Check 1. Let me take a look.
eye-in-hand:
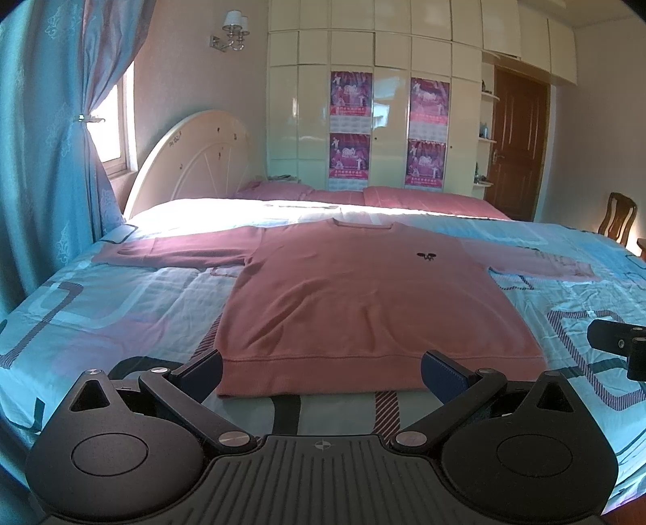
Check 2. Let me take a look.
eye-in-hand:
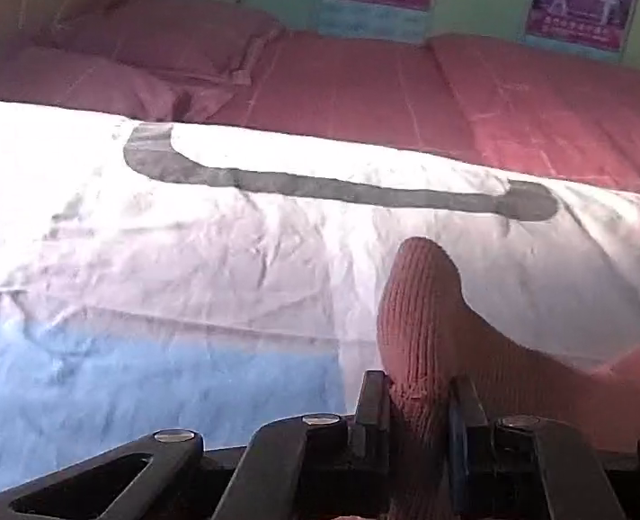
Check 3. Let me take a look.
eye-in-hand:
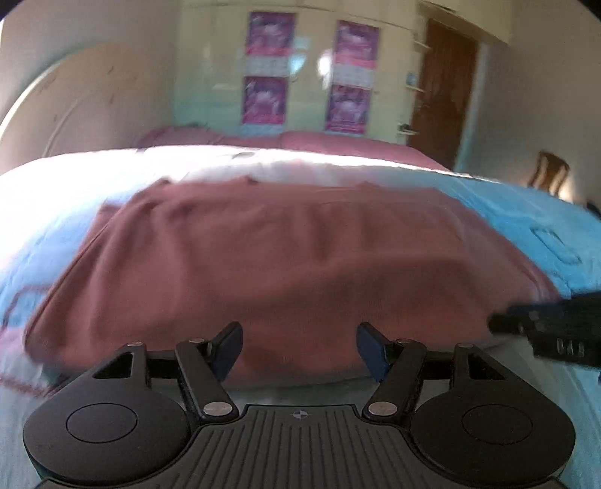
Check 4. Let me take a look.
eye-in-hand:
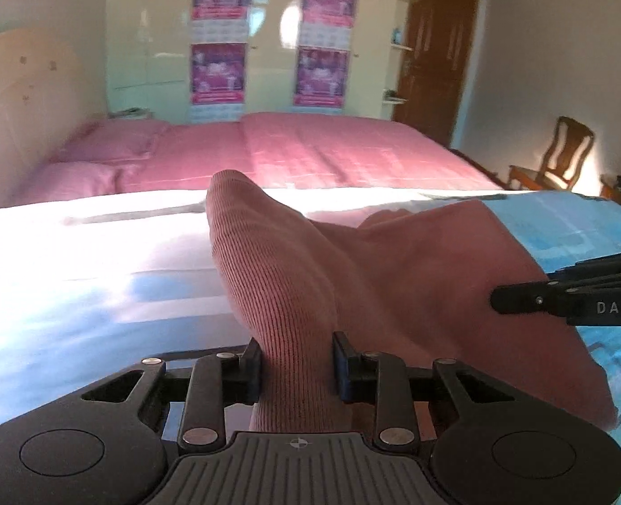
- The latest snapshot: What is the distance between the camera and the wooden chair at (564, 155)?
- About 2.11 metres.
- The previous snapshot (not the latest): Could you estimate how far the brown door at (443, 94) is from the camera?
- It's roughly 2.50 metres from the lens.
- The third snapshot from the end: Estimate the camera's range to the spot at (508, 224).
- The spot at (508, 224) sits about 0.34 metres away.
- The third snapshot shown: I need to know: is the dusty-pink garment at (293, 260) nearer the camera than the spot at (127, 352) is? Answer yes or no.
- no
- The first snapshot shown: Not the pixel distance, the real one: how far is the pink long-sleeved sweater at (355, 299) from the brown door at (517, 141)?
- 3.60 metres or so.
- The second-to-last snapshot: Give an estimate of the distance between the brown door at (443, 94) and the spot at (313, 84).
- About 1.65 metres apart.
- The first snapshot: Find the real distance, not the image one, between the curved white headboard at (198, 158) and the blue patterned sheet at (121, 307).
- That's roughly 1.21 metres.
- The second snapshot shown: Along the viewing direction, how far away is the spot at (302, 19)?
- 2.22 metres.
